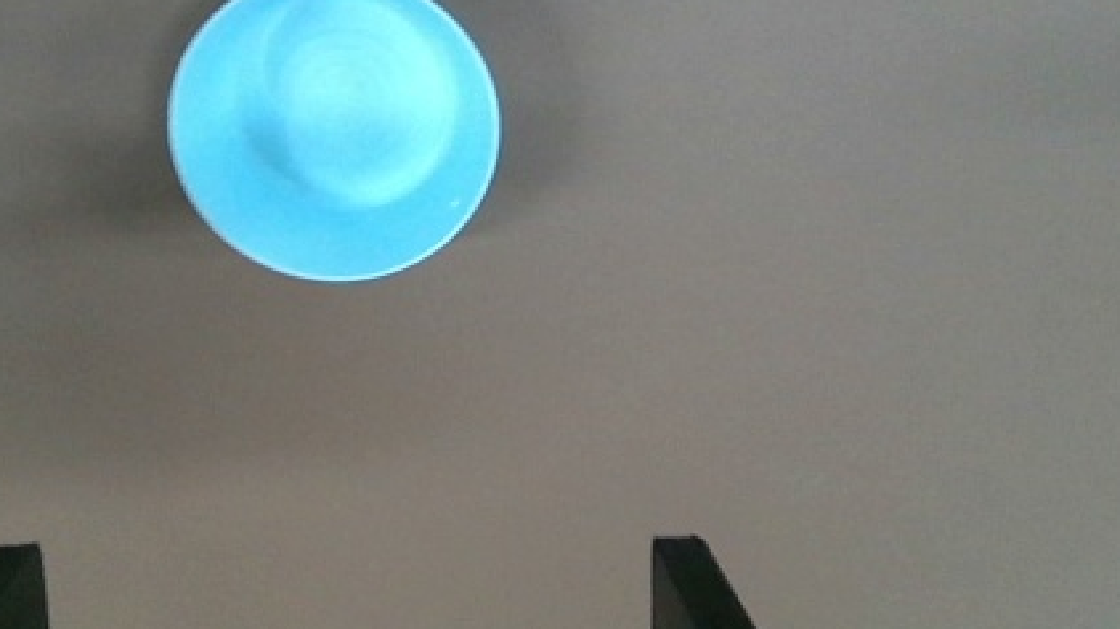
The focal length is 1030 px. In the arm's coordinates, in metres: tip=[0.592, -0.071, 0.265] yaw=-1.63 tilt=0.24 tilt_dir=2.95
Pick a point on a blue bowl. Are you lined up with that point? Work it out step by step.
Blue bowl: pixel (333, 99)
Spot straight below the gripper: (404, 101)
Offset right in the image ≈ -0.028 m
Offset up in the image ≈ 0.001 m
Image right, in the arm's axes = (cos(yaw), sin(yaw)) = (cos(-1.63), sin(-1.63)) = (-0.059, -0.998)
Image up, in the arm's axes = (-sin(yaw), cos(yaw)) = (0.998, -0.059)
Move = offset right · image right + offset up · image up = -0.028 · (-0.059, -0.998) + 0.001 · (0.998, -0.059) = (0.003, 0.028) m
New position = tip + move = (0.592, -0.071) + (0.003, 0.028) = (0.595, -0.043) m
Distance to move = √(0.003² + 0.028²) = 0.028 m
Lined up (within 0.02 m)? 0.028 ≥ 0.02, so no
